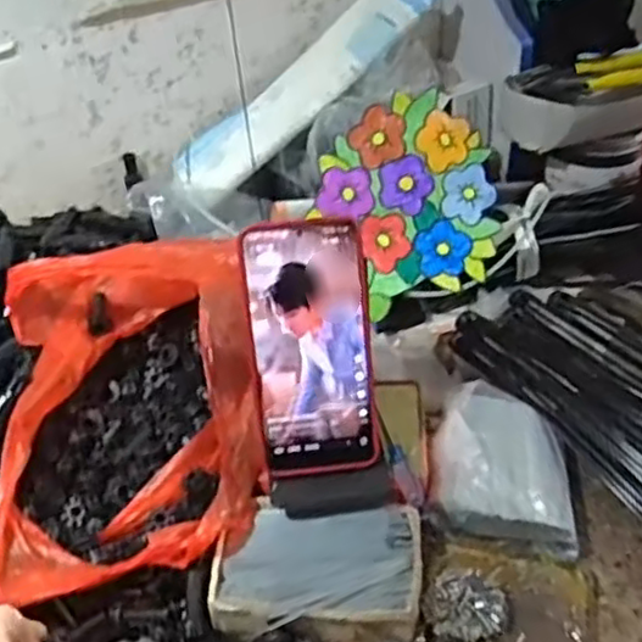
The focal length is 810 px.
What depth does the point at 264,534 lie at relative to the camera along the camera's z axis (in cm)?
52.8

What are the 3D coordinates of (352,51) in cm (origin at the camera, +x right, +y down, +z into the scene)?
(3.1, -26.7, 81.3)

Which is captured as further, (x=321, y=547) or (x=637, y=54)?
(x=637, y=54)

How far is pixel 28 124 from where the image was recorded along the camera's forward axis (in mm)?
744

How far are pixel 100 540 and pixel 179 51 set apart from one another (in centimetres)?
47.5

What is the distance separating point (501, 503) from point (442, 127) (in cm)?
34.0

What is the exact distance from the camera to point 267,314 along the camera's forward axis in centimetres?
51.0

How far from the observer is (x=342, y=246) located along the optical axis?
1.663 ft

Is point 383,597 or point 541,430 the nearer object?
point 383,597

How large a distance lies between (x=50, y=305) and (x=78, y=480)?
0.16m

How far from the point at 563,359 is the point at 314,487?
10.23 inches

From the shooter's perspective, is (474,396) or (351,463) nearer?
(351,463)

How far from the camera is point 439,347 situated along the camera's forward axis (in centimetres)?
70.9

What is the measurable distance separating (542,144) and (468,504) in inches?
15.77

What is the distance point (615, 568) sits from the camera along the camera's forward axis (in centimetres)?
53.7

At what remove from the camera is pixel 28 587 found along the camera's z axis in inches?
18.62

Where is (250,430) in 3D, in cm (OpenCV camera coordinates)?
(-4.8, 7.5, 54.6)

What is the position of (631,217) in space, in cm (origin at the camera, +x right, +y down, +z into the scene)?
(32.3, -10.7, 85.0)

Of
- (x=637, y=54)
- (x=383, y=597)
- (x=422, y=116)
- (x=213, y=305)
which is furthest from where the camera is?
(x=637, y=54)

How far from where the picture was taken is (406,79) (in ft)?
2.72

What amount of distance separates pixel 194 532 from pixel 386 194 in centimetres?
34.8

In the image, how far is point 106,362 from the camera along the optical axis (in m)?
0.64

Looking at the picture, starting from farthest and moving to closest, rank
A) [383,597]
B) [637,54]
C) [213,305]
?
1. [637,54]
2. [213,305]
3. [383,597]
